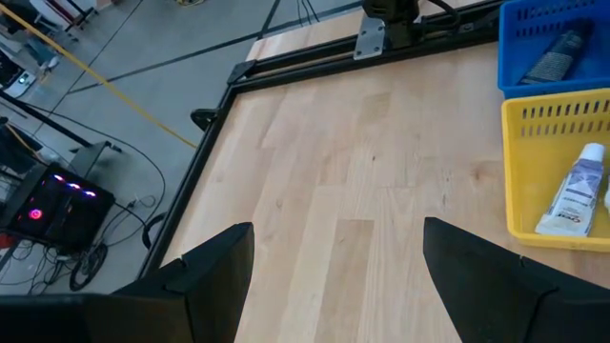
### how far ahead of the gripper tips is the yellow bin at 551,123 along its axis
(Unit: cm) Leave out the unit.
22.3

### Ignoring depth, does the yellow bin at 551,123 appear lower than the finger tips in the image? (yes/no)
no

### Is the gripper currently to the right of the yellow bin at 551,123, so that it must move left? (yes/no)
no

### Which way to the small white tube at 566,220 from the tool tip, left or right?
right

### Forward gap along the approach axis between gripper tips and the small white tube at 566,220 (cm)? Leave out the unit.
15.4

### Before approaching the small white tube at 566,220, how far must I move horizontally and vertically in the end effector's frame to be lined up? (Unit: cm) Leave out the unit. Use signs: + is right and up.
(22.7, -8.0)

